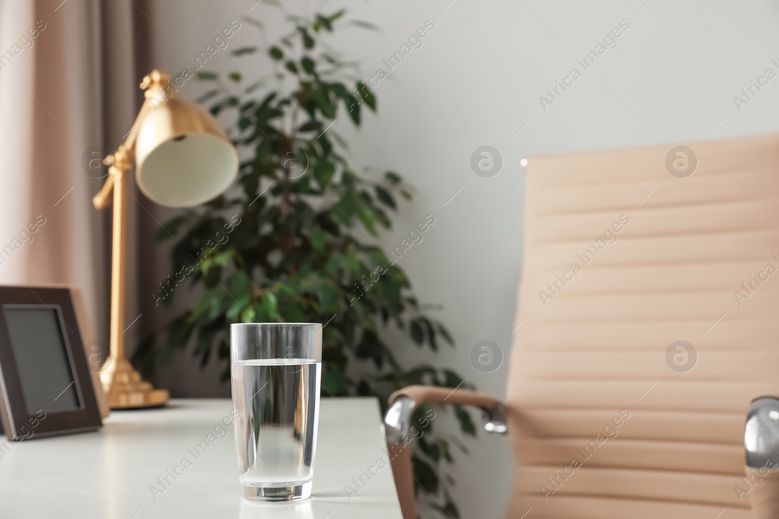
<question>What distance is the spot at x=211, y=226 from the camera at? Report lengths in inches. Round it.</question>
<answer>Approximately 64 inches.</answer>
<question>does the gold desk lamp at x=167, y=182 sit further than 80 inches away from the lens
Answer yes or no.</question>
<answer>No</answer>
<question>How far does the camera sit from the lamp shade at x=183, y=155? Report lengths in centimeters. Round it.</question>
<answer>126 centimeters, roughly.</answer>
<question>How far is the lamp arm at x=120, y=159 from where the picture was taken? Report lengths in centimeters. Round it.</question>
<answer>123 centimeters from the camera.</answer>
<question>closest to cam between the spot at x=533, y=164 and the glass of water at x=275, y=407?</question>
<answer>The glass of water at x=275, y=407, I think.</answer>
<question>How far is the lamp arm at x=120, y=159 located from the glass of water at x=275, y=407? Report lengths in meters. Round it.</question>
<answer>That's roughly 0.59 meters.</answer>
